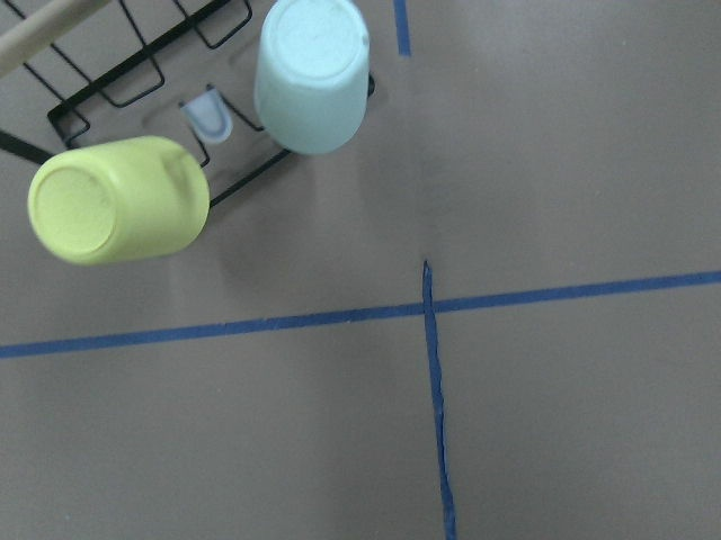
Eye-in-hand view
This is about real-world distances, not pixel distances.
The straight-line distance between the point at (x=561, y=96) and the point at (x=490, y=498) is 341 millimeters.
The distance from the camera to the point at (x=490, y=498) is 432 millimeters.
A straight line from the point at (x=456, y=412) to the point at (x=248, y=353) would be 178 millimeters long.
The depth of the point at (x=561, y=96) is 440 millimeters.
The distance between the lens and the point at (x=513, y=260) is 437 millimeters.
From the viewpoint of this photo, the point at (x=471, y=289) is 435 millimeters away.
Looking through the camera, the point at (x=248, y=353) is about 425 millimeters away.
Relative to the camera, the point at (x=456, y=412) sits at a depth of 433 millimeters.
